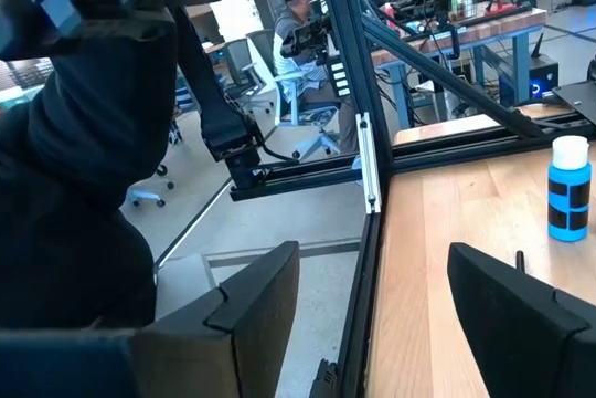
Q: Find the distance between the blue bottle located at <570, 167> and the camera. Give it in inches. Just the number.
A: 12.4
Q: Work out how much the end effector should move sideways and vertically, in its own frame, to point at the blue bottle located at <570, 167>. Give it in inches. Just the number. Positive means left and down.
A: -7.4, 1.2
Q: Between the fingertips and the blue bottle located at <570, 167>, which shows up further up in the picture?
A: the blue bottle located at <570, 167>
